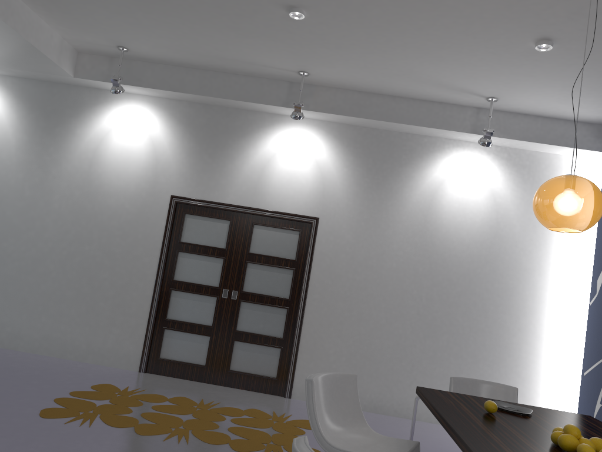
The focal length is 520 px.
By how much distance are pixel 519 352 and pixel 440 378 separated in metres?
0.92

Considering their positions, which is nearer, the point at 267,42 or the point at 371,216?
the point at 267,42

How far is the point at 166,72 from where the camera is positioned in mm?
5963

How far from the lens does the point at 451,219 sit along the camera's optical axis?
19.5 ft

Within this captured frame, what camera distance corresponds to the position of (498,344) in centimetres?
579

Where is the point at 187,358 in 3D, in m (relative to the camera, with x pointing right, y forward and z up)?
(-1.30, 5.97, -1.52)

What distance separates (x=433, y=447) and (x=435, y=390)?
1.79m

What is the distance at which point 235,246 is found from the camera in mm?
6053

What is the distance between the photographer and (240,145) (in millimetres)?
6149

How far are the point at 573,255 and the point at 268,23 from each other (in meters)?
4.15

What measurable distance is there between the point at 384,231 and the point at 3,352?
14.8 feet

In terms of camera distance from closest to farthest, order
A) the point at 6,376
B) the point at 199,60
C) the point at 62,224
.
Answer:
the point at 6,376
the point at 199,60
the point at 62,224

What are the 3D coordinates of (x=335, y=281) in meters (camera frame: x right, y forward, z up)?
(0.40, 5.94, -0.63)

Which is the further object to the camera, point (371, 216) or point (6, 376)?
point (371, 216)

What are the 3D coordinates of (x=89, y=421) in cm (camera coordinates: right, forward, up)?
(-165, 406, -152)

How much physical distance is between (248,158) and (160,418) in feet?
9.93

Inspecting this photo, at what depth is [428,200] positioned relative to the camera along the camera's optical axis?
5.99 metres

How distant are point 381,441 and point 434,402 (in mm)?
426

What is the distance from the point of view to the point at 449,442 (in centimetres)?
510

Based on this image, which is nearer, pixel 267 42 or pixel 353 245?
pixel 267 42

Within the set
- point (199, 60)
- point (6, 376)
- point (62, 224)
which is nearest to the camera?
point (6, 376)

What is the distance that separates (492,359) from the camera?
227 inches

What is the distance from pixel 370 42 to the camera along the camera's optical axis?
4.61 meters
